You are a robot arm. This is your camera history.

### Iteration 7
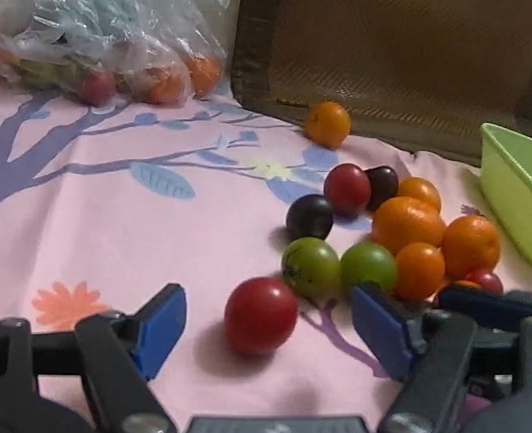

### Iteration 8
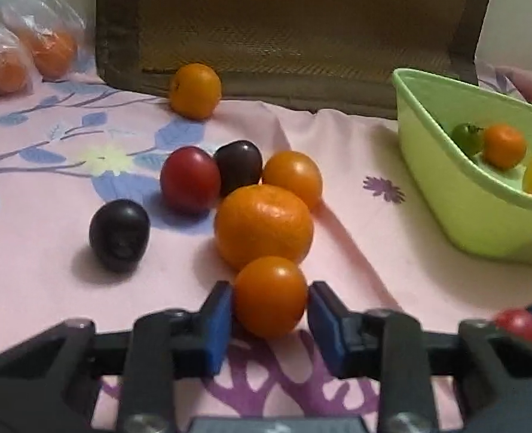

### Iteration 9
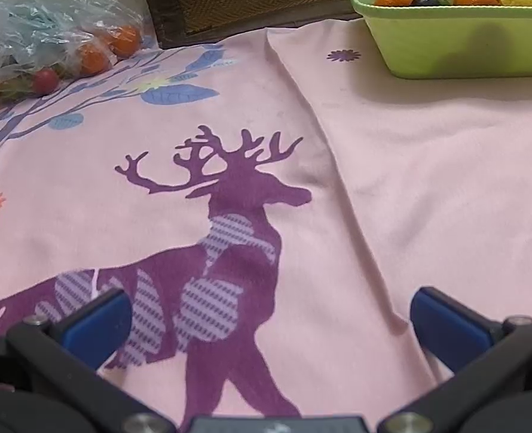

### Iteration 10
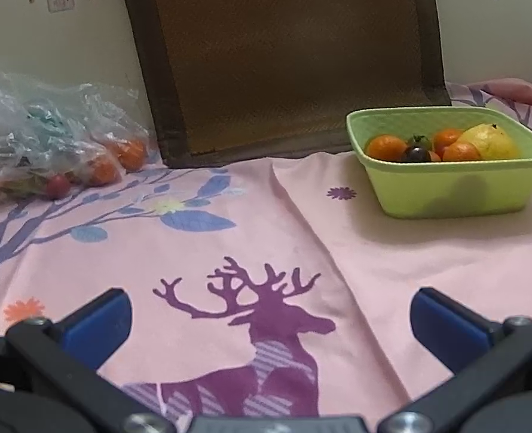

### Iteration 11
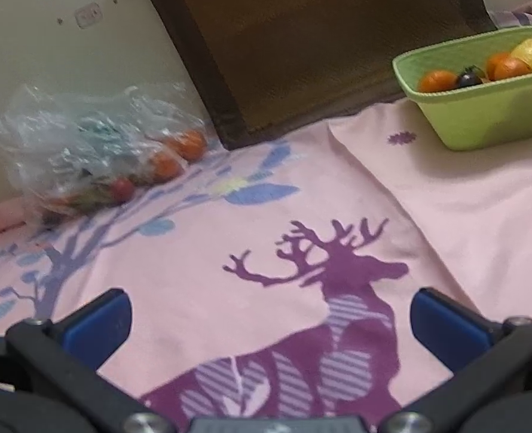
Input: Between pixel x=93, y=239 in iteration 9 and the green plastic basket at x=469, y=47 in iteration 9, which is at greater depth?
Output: the green plastic basket at x=469, y=47 in iteration 9
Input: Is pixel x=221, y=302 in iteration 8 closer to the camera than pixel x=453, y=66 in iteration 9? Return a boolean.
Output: true
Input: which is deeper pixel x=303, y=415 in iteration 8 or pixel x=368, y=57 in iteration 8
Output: pixel x=368, y=57 in iteration 8
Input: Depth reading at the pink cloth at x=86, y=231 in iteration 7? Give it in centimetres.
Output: approx. 19.4 cm
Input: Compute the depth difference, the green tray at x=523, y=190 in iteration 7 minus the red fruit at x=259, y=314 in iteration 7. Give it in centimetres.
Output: approx. 11.4 cm
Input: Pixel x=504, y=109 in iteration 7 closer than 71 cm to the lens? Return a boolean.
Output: true
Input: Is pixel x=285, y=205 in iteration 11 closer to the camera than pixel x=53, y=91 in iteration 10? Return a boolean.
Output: true
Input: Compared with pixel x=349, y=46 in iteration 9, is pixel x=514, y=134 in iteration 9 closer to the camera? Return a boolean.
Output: true
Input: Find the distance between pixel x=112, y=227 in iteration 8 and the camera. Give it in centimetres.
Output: approx. 15.8 cm
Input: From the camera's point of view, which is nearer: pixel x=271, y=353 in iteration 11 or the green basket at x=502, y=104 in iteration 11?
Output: pixel x=271, y=353 in iteration 11
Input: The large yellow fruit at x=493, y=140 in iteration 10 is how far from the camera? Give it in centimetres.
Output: approx. 33.2 cm
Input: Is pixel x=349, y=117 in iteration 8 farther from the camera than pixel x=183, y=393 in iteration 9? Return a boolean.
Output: true
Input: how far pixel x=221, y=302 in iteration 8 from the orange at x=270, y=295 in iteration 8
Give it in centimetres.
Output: approx. 2.6 cm
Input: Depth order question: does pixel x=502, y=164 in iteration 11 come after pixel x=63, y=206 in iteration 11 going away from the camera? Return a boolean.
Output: false
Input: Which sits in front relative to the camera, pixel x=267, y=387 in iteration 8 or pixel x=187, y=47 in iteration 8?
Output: pixel x=267, y=387 in iteration 8
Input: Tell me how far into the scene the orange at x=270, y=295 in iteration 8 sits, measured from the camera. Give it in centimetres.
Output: approx. 14.6 cm
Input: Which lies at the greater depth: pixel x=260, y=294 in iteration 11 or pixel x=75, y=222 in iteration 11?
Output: pixel x=75, y=222 in iteration 11
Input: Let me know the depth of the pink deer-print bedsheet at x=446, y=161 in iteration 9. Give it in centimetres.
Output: approx. 19.8 cm
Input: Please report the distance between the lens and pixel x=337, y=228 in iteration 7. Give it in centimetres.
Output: approx. 25.2 cm
